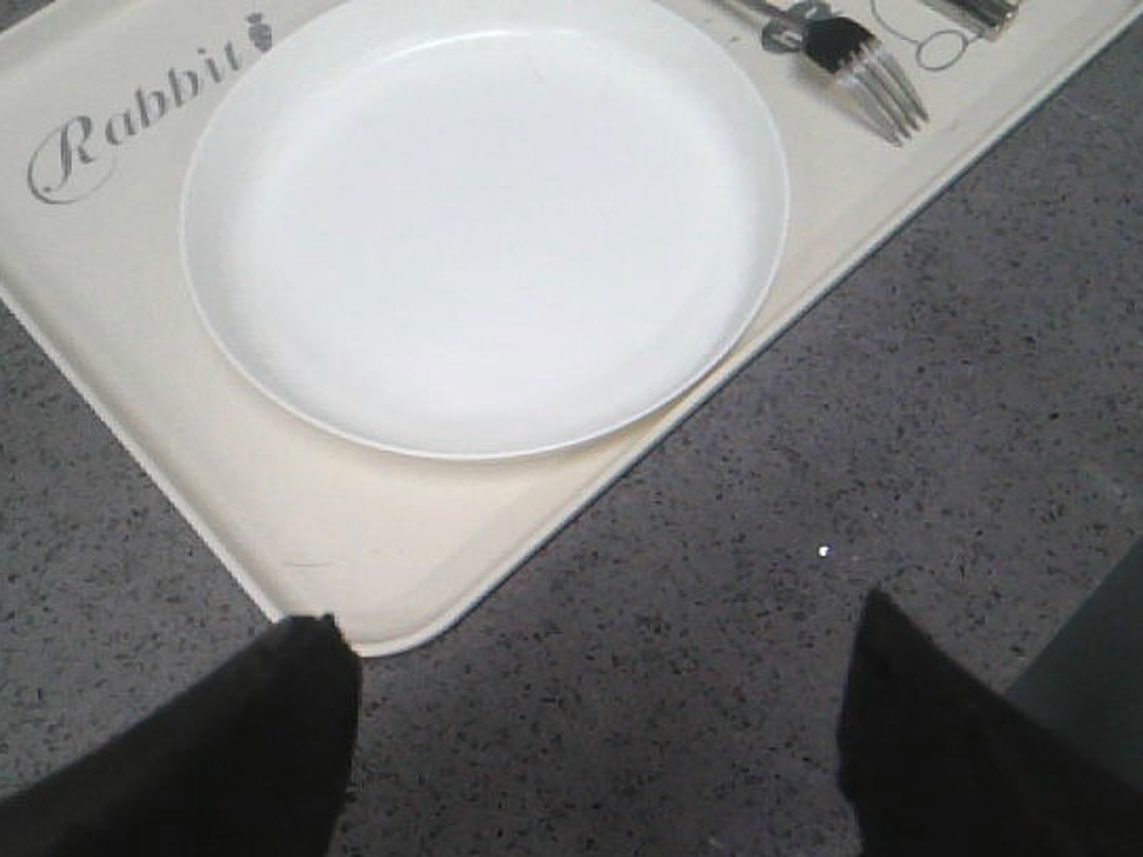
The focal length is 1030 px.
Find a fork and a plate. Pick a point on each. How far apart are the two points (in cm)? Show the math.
Fork: at (838, 43), depth ~ 34.8 cm
Plate: at (483, 226), depth ~ 33.4 cm
Gap in the image plane ~ 13.4 cm
Depth gap = 34.8 - 33.4 = 1.4 cm
Distance = sqrt(gap in the image plane**2 + depth gap**2) = sqrt(13.4**2 + 1.4**2) = 13.5 cm
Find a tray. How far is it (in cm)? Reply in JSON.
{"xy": [62, 131], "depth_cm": 35.6}
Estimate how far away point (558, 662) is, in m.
0.275
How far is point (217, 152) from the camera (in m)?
0.330
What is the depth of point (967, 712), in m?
0.090
